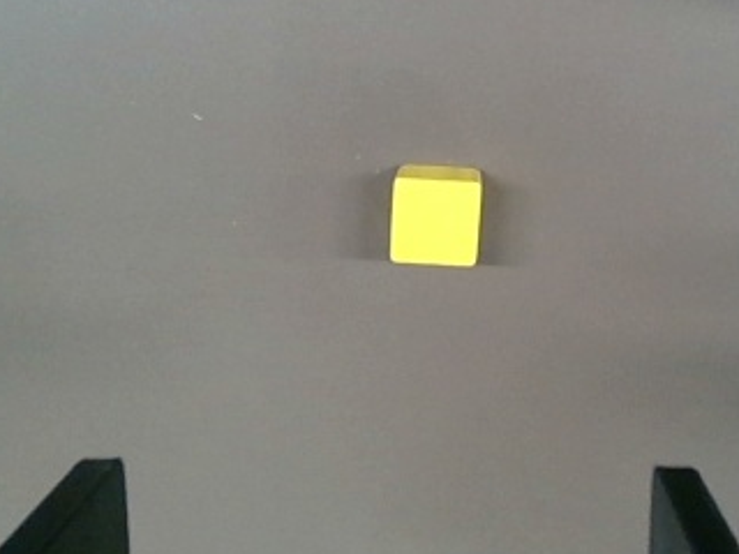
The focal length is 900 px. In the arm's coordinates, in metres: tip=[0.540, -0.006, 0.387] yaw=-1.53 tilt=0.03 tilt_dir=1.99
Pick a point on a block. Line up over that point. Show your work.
Block: at (433, 215)
Going straight down, the gripper lands at: (446, 194)
Error right in the picture ≈ -0.008 m
Error up in the picture ≈ -0.013 m
Picture right, in the arm's axes = (cos(yaw), sin(yaw)) = (cos(-1.53), sin(-1.53)) = (0.041, -0.999)
Picture up, in the arm's axes = (-sin(yaw), cos(yaw)) = (0.999, 0.041)
Move = error right · picture right + error up · picture up = -0.008 · (0.041, -0.999) + (-0.013) · (0.999, 0.041) = (-0.013, 0.007) m
Target = tip + move = (0.540, -0.006) + (-0.013, 0.007) = (0.527, 0.001) m
Length of the move = √((-0.013)² + 0.007²) = 0.015 m
Already lined up (within 0.02 m)? 0.015 < 0.02, so yes
